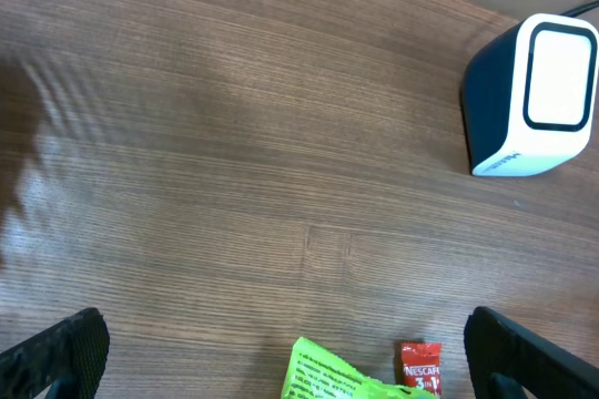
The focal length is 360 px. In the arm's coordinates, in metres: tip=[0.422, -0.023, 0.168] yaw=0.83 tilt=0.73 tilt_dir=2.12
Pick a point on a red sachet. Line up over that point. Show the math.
Red sachet: at (418, 354)
Going straight down, the gripper lands at: (227, 302)
Offset right in the image ≈ 0.155 m
Offset up in the image ≈ -0.040 m
Image right, in the arm's axes = (cos(yaw), sin(yaw)) = (cos(0.83), sin(0.83)) = (0.675, 0.738)
Image up, in the arm's axes = (-sin(yaw), cos(yaw)) = (-0.738, 0.675)
Move = offset right · image right + offset up · image up = 0.155 · (0.675, 0.738) + (-0.040) · (-0.738, 0.675) = (0.134, 0.087) m
Goal = tip + move = (0.422, -0.023) + (0.134, 0.087) = (0.556, 0.064) m
Distance to move = √(0.134² + 0.087²) = 0.160 m
Lined up before the move (within 0.02 m)? 0.160 ≥ 0.02, so no
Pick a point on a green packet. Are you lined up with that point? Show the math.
Green packet: at (323, 377)
Going straight down, the gripper lands at: (227, 302)
Offset right in the image ≈ 0.065 m
Offset up in the image ≈ -0.049 m
Image right, in the arm's axes = (cos(yaw), sin(yaw)) = (cos(0.83), sin(0.83)) = (0.675, 0.738)
Image up, in the arm's axes = (-sin(yaw), cos(yaw)) = (-0.738, 0.675)
Move = offset right · image right + offset up · image up = 0.065 · (0.675, 0.738) + (-0.049) · (-0.738, 0.675) = (0.080, 0.015) m
Goal = tip + move = (0.422, -0.023) + (0.080, 0.015) = (0.502, -0.008) m
Distance to move = √(0.080² + 0.015²) = 0.081 m
Lined up (within 0.02 m)? 0.081 ≥ 0.02, so no
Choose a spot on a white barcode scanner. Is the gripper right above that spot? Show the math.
White barcode scanner: at (529, 82)
Going straight down, the gripper lands at: (227, 302)
Offset right in the image ≈ 0.229 m
Offset up in the image ≈ 0.175 m
Image right, in the arm's axes = (cos(yaw), sin(yaw)) = (cos(0.83), sin(0.83)) = (0.675, 0.738)
Image up, in the arm's axes = (-sin(yaw), cos(yaw)) = (-0.738, 0.675)
Move = offset right · image right + offset up · image up = 0.229 · (0.675, 0.738) + 0.175 · (-0.738, 0.675) = (0.025, 0.287) m
Goal = tip + move = (0.422, -0.023) + (0.025, 0.287) = (0.447, 0.264) m
Distance to move = √(0.025² + 0.287²) = 0.288 m
Lined up (within 0.02 m)? 0.288 ≥ 0.02, so no
